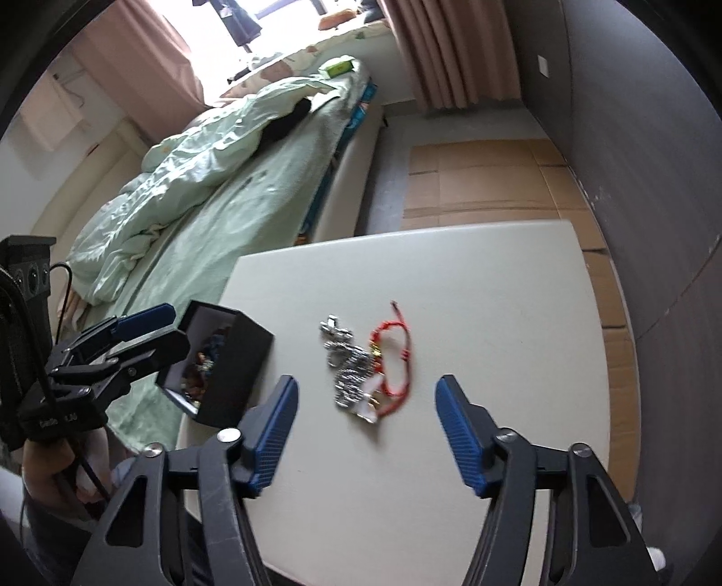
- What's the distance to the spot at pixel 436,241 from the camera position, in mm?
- Its depth is about 271 millimetres.
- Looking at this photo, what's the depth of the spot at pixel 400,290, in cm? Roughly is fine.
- Maybe 26 centimetres.
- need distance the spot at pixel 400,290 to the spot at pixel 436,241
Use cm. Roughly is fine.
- Estimated: 7 centimetres.
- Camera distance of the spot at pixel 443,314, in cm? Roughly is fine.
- Estimated at 23 centimetres.
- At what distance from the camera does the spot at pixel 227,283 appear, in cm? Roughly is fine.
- Looks like 39 centimetres.
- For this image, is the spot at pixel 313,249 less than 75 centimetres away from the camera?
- Yes.
